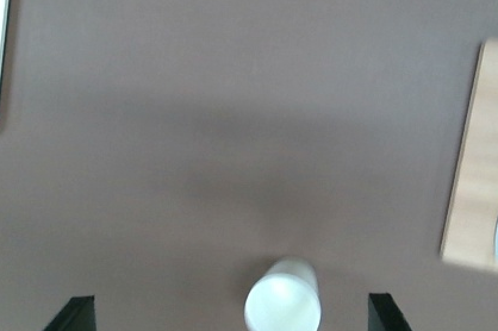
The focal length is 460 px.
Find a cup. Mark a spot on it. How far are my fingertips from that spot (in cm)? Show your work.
Where the fingertips would meet: pixel (232, 301), depth ≈ 16.4 cm
Cup: pixel (281, 307), depth ≈ 47.4 cm
Ahead = object depth − fingertip depth = 47.4 − 16.4 = 31.0 cm
Right of the fingertips ≈ 3.1 cm
Down from the fingertips ≈ 11.9 cm
Straight-line distance = √(ahead² + right² + down²) = √(31.0² + 3.1² + 11.9²) = 33.3 cm
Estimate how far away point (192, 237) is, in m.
0.563
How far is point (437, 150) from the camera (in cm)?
50.3
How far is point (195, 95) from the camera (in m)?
0.550
